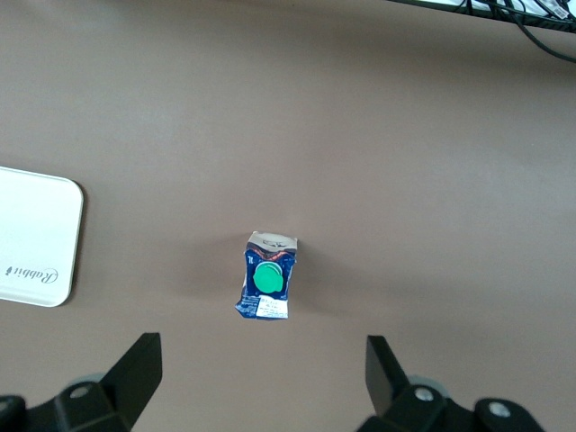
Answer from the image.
Give the straight-line distance between the green cap seen at (268, 279) and the tool tip. Use inches. Digits only. Answer: 9.5
